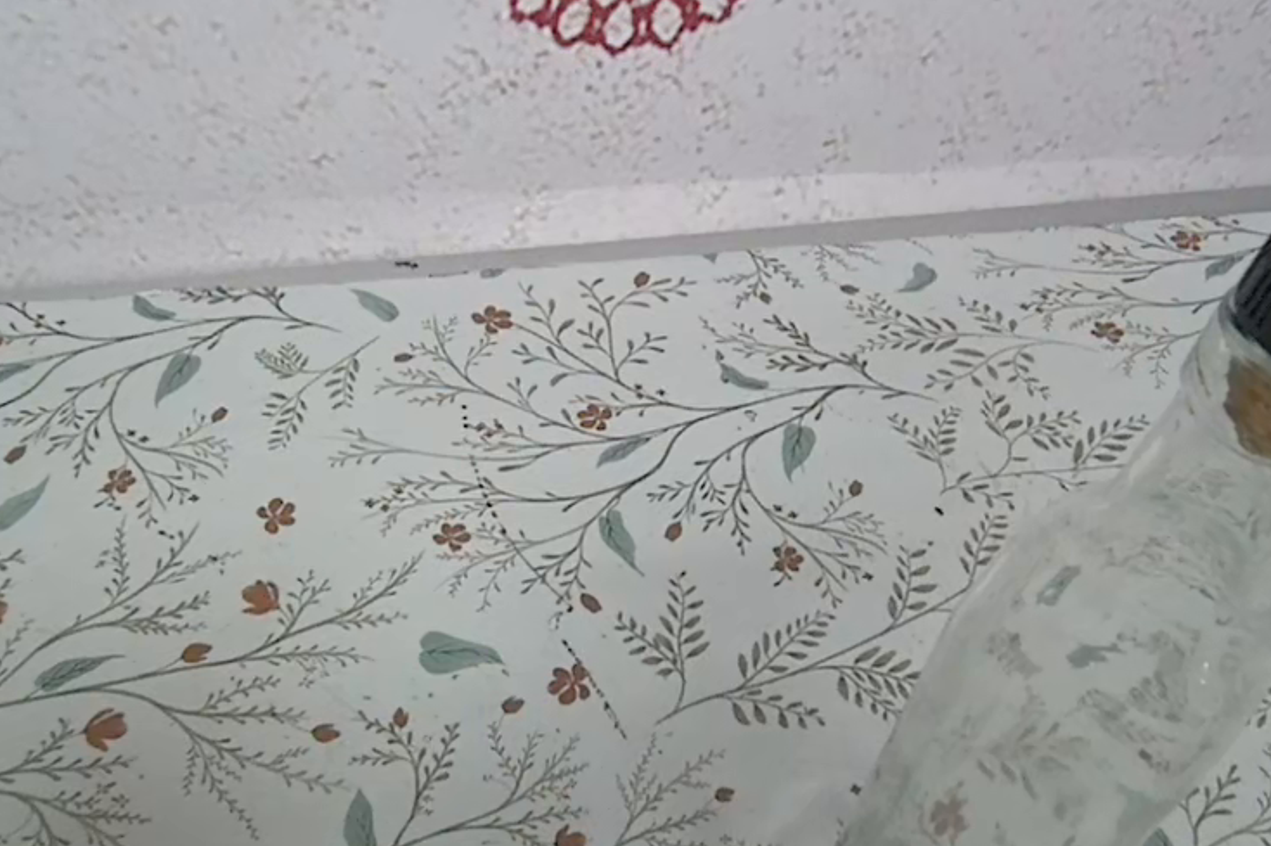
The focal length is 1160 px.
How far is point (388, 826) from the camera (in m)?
0.403
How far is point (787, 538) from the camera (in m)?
0.481
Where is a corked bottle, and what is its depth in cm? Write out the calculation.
Position in the image: (1105, 656)
Edges: (1008, 549), (1242, 724)
Size in pixels = √((1242 − 1008)² + (724 − 549)²) = 292 px
True size ≈ 5.8 cm
Depth = focal length × true size / size in pixels = 1160 × 5.8 / 292 = 23.0 cm
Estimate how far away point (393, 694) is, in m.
0.433
